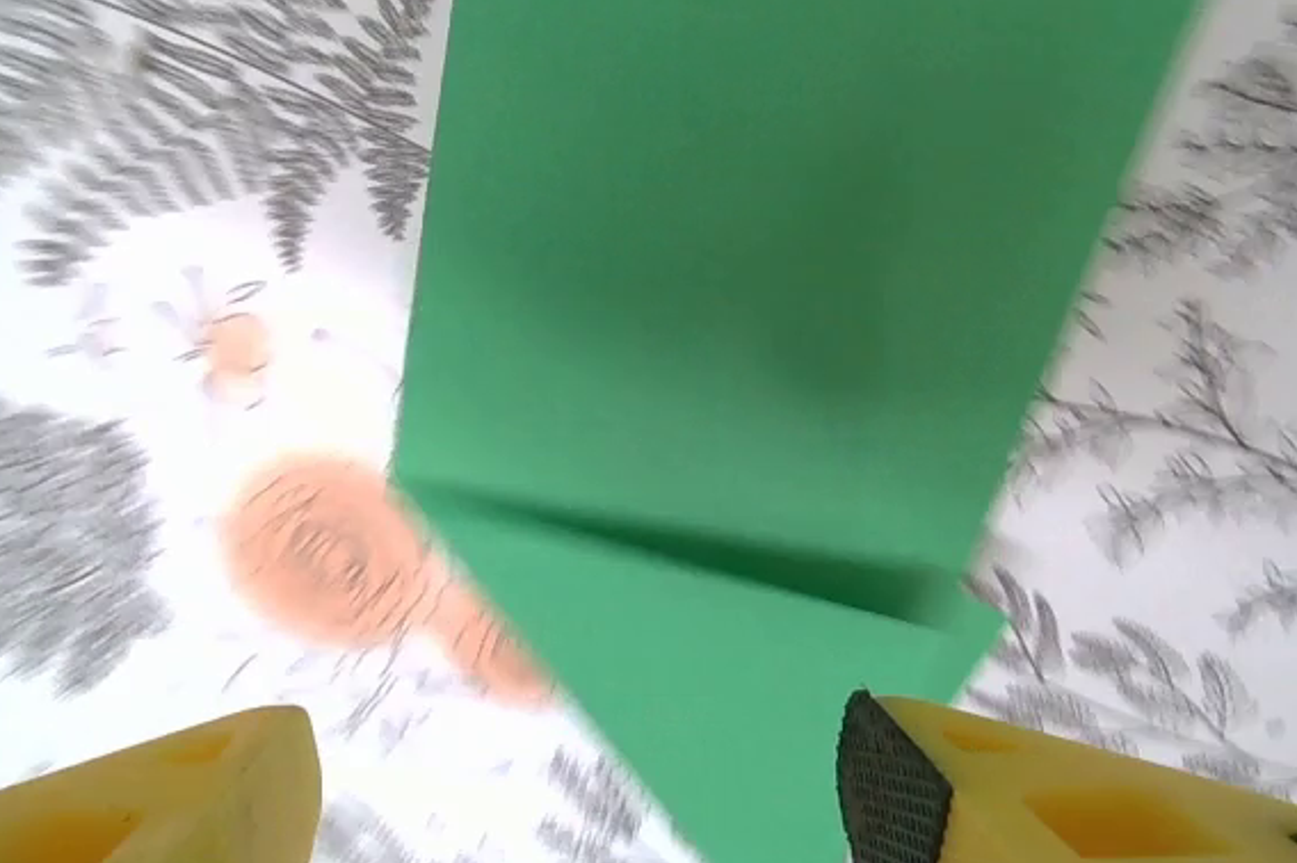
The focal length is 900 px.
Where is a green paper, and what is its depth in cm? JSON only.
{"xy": [788, 122], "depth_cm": 13.7}
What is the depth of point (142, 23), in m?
0.143
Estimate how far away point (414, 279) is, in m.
0.153
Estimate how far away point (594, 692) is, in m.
0.172
